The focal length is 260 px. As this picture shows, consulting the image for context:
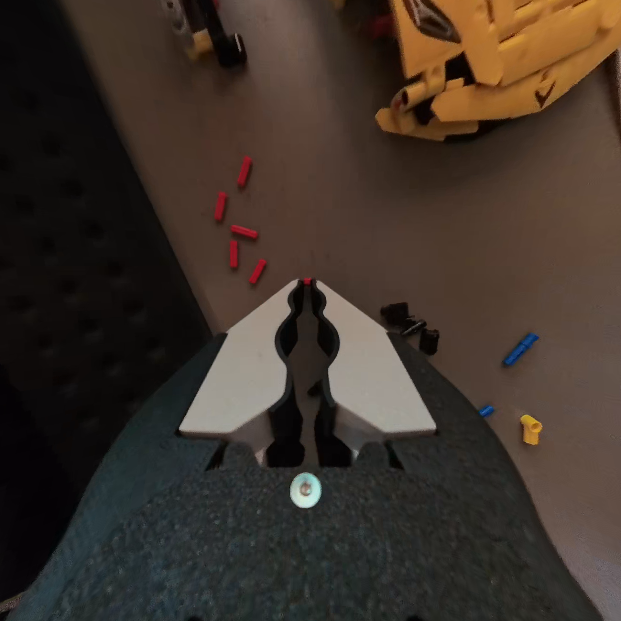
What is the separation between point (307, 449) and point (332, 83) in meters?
0.217

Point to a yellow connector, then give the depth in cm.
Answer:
[531,433], 16.1 cm

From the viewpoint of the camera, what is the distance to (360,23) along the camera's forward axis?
0.138 m

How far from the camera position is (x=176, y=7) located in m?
0.120

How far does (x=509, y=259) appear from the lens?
0.505 ft

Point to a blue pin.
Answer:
(520, 349)

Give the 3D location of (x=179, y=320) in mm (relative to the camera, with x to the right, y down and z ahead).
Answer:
(-74, 5, 146)

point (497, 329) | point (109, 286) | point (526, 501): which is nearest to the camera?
point (526, 501)

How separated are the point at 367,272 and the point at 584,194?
130 mm

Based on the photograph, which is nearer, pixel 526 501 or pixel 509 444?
pixel 526 501

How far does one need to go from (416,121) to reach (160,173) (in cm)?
14.1

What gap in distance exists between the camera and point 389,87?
0.465ft

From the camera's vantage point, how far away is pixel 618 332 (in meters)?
0.159

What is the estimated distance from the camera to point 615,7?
0.103 meters

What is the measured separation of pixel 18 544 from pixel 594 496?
0.376m

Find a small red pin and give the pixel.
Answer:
[307, 281]

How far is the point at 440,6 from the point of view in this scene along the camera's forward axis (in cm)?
9.6

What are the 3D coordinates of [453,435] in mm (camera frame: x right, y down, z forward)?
(35, 30, 63)

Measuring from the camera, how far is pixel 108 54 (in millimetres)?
140

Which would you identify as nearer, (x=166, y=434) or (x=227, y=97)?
(x=166, y=434)
